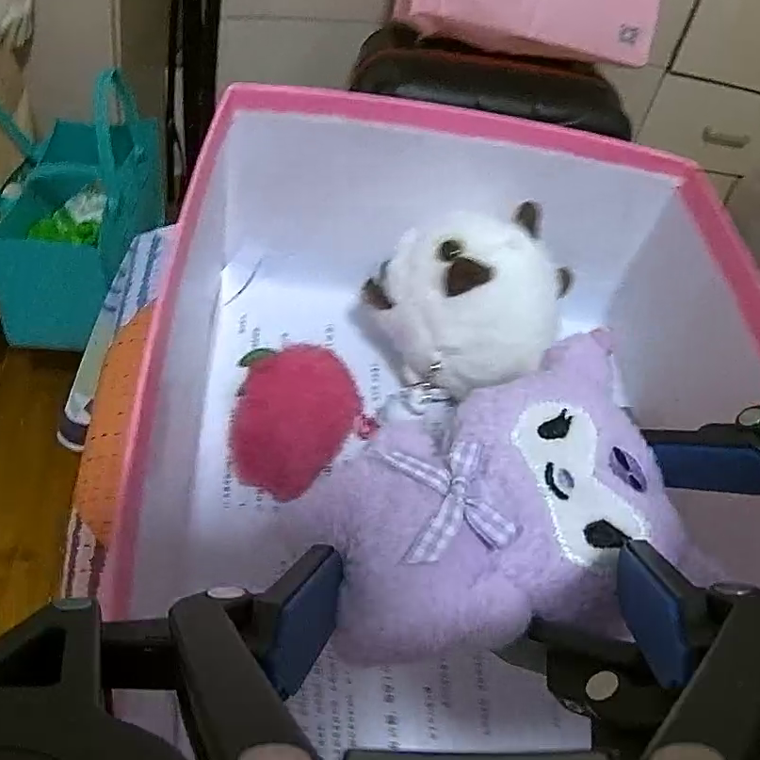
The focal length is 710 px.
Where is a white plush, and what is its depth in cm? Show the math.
Pixel: (465, 296)
Edges: (389, 340), (553, 261)
Size in pixels = sqrt((553 - 389)^2 + (340 - 261)^2) = 182 px
True size ≈ 7.4 cm
Distance from the camera = focal length * true size / size in pixels = 710 * 7.4 / 182 = 28.9 cm
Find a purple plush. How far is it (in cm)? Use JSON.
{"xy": [486, 529], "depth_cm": 15.5}
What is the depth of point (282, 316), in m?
0.312
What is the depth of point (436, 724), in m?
0.222
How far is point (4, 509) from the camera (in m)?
0.840
